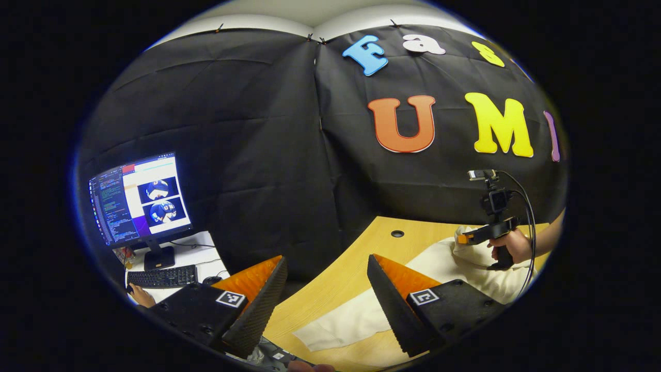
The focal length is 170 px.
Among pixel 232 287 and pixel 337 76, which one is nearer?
pixel 232 287

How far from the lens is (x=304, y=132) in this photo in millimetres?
711

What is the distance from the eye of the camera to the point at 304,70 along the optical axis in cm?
62.7

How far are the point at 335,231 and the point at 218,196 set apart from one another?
62.9cm

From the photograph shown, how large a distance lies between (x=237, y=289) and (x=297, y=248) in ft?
2.553

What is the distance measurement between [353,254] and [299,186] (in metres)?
0.427

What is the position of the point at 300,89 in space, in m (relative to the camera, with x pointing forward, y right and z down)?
(0.647, -0.141, -0.544)

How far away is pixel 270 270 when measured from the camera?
108mm

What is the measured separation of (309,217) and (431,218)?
58.7cm

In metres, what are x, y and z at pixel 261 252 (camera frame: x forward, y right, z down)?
(0.709, -0.338, 0.353)

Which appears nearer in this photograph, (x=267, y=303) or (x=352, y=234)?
(x=267, y=303)

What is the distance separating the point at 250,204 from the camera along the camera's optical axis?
0.648 m

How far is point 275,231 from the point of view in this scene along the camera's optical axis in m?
0.727

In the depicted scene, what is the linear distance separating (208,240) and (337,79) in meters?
1.044

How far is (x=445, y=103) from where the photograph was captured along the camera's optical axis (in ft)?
1.533

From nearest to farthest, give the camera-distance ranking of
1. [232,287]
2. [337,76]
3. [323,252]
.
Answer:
[232,287] → [337,76] → [323,252]

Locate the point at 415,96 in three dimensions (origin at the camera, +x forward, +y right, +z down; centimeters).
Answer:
(53.9, 37.2, -45.8)

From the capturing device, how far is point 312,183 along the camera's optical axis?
776 millimetres

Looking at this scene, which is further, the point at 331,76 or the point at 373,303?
the point at 331,76

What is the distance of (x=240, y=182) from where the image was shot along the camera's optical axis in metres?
0.610

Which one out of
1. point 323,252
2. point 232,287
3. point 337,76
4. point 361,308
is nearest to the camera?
point 232,287

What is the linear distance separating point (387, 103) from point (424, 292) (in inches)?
30.64

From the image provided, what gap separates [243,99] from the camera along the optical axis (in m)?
0.527
